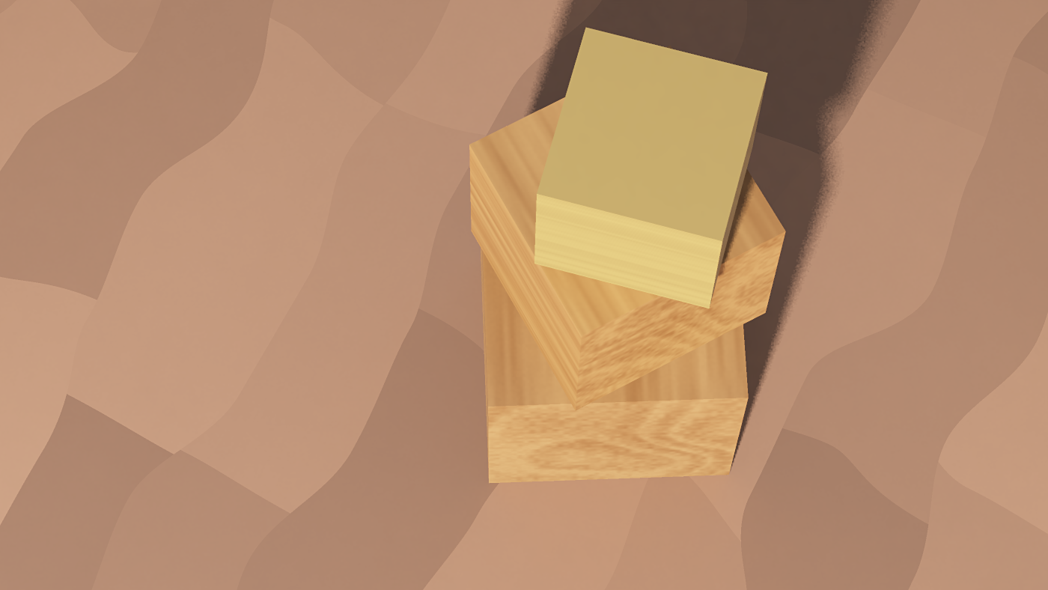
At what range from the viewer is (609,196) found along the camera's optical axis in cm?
43.8

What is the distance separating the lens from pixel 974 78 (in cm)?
56.8

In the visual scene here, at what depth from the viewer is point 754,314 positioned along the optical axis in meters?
0.500

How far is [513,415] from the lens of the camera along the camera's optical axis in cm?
50.2

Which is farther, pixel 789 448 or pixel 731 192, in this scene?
pixel 789 448

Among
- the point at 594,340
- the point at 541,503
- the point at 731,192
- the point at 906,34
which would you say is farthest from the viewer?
the point at 906,34

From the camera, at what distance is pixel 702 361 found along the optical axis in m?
0.500

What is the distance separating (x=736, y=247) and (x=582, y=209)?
0.038 m

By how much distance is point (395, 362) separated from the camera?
0.546 meters

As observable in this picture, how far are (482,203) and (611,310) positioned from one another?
0.036 m

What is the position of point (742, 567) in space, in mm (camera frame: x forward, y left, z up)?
(533, -40, -50)

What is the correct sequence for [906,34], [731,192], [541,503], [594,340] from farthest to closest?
1. [906,34]
2. [541,503]
3. [594,340]
4. [731,192]

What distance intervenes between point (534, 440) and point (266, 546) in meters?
0.056

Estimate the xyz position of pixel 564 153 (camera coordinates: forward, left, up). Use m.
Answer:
(0.441, -0.006, 0.021)

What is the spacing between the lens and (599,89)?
0.445m

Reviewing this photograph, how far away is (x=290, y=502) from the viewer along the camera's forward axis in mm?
536

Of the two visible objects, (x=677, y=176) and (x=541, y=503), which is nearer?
(x=677, y=176)

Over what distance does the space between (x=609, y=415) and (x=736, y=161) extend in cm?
7.7

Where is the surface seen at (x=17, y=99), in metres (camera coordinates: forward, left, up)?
(0.565, 0.098, 0.038)

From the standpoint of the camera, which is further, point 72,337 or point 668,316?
point 72,337

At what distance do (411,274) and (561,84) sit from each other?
0.049 m

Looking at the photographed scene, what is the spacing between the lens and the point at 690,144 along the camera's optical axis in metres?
0.441

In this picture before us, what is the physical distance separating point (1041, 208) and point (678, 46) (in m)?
0.077
